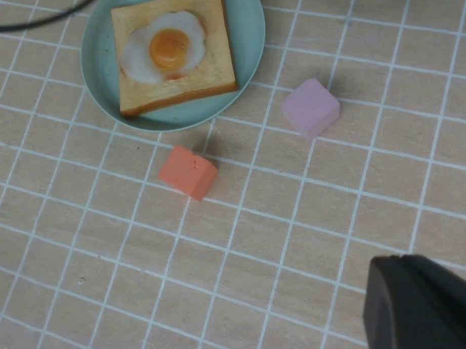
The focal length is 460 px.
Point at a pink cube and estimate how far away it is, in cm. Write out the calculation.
Location: (310, 105)
Edge pixels: (292, 126), (329, 92)
Size in pixels = sqrt((329 - 292)^2 + (126 - 92)^2) = 50 px
Actual size ≈ 4.1 cm
Depth = focal length * actual size / size in pixels = 460 * 4.1 / 50 = 37.7 cm
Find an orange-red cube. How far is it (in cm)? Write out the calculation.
Location: (189, 173)
Edge pixels: (166, 160), (210, 185)
Size in pixels = sqrt((210 - 166)^2 + (185 - 160)^2) = 51 px
Actual size ≈ 4.6 cm
Depth = focal length * actual size / size in pixels = 460 * 4.6 / 51 = 41.5 cm
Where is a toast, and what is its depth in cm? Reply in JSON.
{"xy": [209, 80], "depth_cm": 42.8}
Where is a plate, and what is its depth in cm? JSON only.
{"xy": [178, 117], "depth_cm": 44.5}
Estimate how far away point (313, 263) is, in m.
0.387
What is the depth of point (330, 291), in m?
0.379
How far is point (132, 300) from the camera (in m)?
0.417
